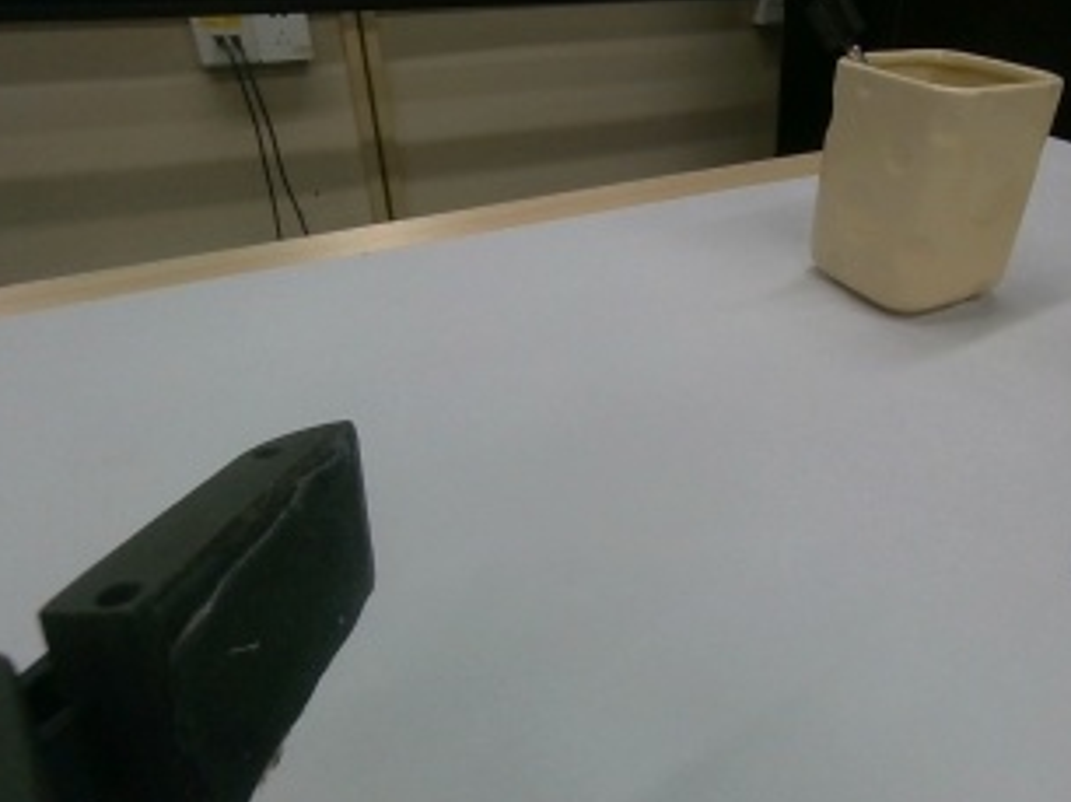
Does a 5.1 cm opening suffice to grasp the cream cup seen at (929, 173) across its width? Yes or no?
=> No.
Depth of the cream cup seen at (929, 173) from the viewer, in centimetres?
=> 33.3 cm.
